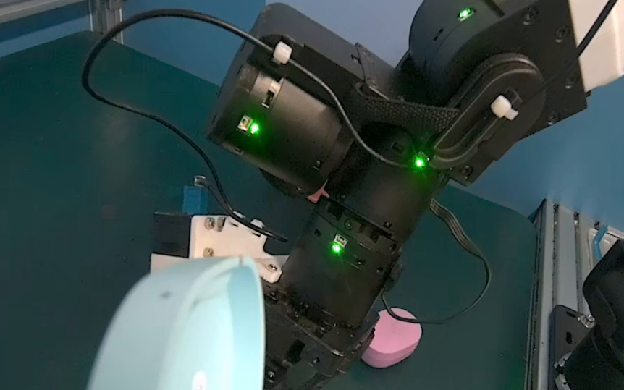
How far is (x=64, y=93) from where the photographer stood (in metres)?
0.595

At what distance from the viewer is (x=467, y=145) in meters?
0.224

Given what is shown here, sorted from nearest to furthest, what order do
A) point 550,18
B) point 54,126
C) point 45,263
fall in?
point 550,18, point 45,263, point 54,126

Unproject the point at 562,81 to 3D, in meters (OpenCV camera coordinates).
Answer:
(0.113, -0.047, 0.212)

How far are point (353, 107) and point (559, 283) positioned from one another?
1.293ft

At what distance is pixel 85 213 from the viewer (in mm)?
461

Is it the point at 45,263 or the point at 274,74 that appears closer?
the point at 274,74

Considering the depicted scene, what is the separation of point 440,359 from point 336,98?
0.287 metres

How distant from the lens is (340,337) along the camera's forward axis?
0.257 meters

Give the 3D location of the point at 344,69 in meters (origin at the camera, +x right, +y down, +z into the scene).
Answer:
(0.015, -0.051, 0.219)

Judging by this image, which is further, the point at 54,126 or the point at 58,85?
the point at 58,85

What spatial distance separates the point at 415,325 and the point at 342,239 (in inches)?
7.77

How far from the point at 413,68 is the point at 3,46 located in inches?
22.76

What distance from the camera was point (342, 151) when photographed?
0.235m

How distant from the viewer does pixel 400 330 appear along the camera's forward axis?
15.89 inches

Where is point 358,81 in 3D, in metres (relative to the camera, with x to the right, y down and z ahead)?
(0.022, -0.047, 0.222)

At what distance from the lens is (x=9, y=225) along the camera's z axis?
1.422 feet

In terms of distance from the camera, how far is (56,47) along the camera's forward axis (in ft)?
2.192

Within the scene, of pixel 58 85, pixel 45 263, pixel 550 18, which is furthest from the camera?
pixel 58 85

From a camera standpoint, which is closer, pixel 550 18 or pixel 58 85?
pixel 550 18

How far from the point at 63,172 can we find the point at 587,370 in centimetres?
50.6

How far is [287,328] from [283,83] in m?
0.112

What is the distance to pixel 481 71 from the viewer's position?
8.19 inches
